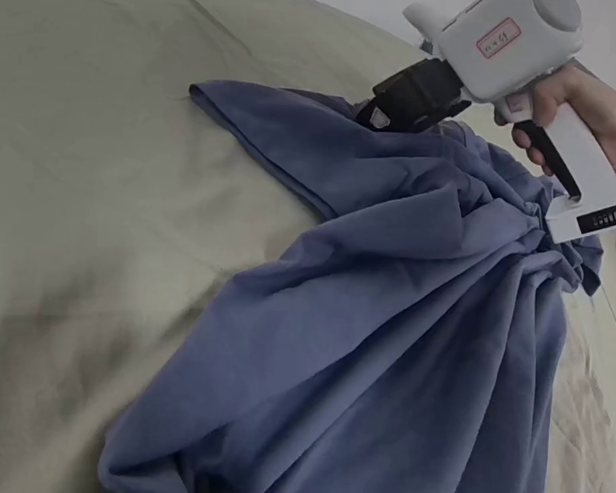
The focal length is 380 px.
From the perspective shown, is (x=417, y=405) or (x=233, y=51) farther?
(x=233, y=51)

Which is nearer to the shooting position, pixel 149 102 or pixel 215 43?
pixel 149 102

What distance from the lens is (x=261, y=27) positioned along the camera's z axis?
0.421 m

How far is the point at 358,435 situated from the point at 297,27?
0.525 m

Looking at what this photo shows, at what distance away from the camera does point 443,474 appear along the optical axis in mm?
133

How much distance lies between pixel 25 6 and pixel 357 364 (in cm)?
42.4

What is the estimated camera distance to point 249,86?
24.2 centimetres

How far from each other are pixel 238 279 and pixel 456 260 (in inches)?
4.75

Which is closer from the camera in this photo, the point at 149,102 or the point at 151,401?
the point at 151,401

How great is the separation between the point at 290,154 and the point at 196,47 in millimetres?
164

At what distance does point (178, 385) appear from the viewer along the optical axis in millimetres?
104

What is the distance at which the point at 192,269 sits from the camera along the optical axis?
149mm

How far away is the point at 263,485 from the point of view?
103 mm

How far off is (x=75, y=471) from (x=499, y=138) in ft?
2.383

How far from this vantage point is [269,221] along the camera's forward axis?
189 mm

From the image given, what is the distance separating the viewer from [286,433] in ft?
0.385

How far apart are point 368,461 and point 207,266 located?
0.102 m

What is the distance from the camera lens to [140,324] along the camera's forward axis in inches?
4.84

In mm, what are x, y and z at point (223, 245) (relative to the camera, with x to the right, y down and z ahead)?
(-37, -1, 165)

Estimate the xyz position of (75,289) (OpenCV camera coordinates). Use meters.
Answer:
(-0.083, 0.014, 0.118)

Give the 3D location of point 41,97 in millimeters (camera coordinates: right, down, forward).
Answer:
(-147, -97, 177)

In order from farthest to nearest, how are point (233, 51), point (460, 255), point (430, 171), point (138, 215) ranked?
point (233, 51), point (430, 171), point (460, 255), point (138, 215)

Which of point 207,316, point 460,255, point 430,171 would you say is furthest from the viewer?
point 430,171
